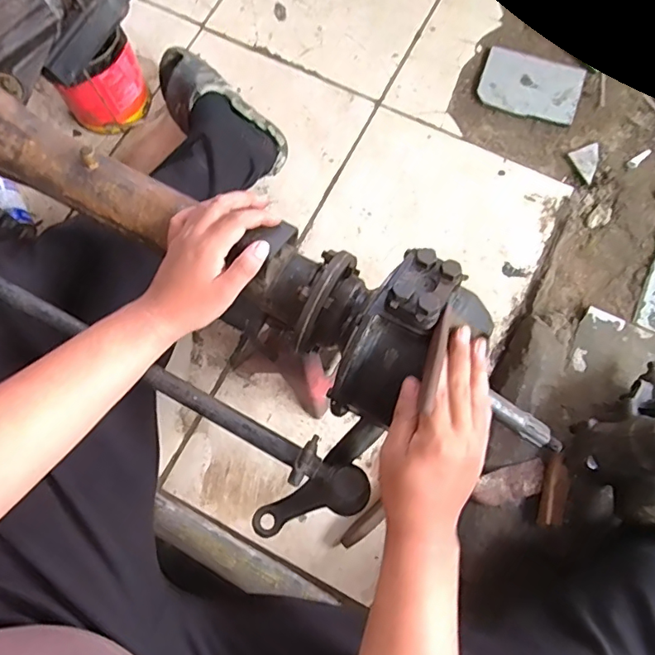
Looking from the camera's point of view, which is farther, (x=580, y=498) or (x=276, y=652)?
(x=580, y=498)

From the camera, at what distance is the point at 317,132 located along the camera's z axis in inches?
37.31

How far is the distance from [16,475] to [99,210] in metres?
0.294

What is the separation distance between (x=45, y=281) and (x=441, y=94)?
774 mm

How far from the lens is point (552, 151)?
93.0 centimetres

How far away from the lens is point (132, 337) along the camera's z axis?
0.464 metres

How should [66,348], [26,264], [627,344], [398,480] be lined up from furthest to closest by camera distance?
[627,344]
[26,264]
[66,348]
[398,480]

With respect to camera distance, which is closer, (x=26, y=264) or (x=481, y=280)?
(x=26, y=264)

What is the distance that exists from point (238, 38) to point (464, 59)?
1.480ft

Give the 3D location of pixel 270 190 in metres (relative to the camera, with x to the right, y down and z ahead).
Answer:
(-0.105, -0.249, 0.909)

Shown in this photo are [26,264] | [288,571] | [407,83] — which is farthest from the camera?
[407,83]

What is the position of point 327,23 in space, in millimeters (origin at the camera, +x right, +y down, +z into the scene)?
(-1, -613, 1008)

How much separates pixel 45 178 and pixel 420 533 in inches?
21.34

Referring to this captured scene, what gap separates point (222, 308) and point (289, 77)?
67.7 centimetres

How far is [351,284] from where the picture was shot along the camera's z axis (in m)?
0.522

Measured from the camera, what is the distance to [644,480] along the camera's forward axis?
2.148ft

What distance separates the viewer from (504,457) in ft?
2.492

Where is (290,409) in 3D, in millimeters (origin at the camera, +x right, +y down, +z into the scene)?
(-60, 135, 818)

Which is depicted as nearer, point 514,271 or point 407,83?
point 514,271

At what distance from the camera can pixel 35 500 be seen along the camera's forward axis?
443 mm

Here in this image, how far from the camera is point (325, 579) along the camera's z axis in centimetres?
74.5

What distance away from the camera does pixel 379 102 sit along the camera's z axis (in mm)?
959

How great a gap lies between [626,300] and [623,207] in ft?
0.589
